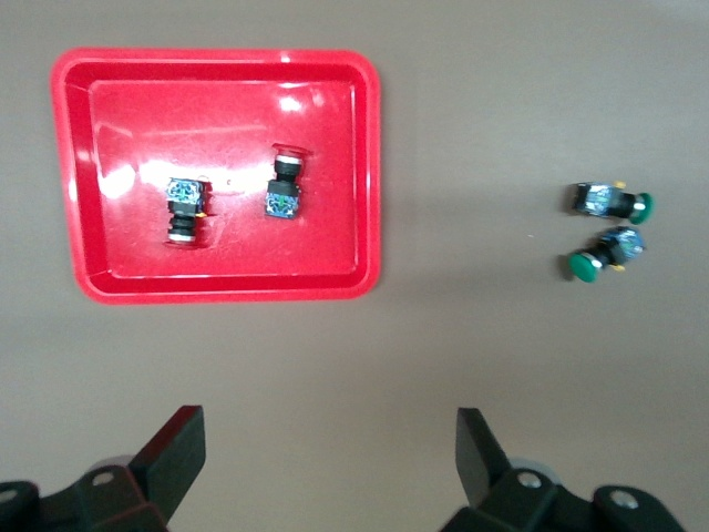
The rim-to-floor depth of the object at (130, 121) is 27 mm.
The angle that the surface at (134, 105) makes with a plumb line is 89°.
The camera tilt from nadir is 10°.
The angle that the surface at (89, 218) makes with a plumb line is 24°.
